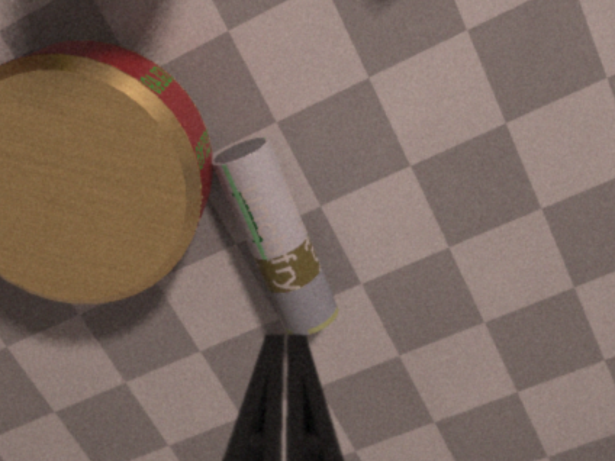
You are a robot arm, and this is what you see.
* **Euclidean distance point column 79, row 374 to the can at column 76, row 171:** 109 millimetres
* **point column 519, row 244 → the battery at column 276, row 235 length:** 91 millimetres
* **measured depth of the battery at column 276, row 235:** 236 millimetres
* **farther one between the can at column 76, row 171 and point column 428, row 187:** point column 428, row 187
